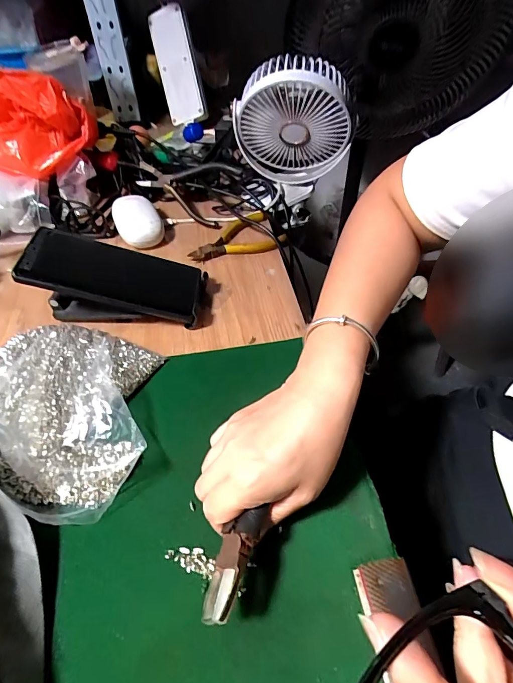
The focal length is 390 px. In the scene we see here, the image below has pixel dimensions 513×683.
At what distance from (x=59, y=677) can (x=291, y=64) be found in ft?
1.96

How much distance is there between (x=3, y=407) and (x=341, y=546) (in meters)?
0.27

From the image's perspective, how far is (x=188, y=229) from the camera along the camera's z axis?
1.731 ft

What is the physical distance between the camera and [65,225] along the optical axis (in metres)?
0.51

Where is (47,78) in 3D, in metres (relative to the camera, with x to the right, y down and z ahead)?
(-0.244, -0.308, 0.461)

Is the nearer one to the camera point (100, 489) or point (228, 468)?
point (228, 468)

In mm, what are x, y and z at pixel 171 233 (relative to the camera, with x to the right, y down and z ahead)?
(-112, -143, 521)

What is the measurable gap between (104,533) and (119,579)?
0.103 ft

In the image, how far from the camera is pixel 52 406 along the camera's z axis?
312 mm

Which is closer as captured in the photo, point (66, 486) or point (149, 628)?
point (149, 628)

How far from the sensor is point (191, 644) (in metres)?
0.23

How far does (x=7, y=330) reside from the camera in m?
0.41

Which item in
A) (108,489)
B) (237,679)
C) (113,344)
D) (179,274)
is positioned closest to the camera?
(237,679)

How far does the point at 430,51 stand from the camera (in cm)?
77.1

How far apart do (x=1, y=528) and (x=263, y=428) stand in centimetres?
18.1

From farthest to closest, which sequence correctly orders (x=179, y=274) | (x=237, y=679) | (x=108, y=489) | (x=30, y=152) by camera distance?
(x=30, y=152)
(x=179, y=274)
(x=108, y=489)
(x=237, y=679)

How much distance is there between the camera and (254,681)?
21.8cm

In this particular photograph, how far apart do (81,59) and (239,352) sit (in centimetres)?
54.0

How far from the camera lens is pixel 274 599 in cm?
24.1

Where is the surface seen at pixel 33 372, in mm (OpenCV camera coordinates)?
(-183, 26, 323)

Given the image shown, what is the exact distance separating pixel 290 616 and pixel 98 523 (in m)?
0.14

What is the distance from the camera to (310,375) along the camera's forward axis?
10.05 inches

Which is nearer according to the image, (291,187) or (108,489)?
(108,489)
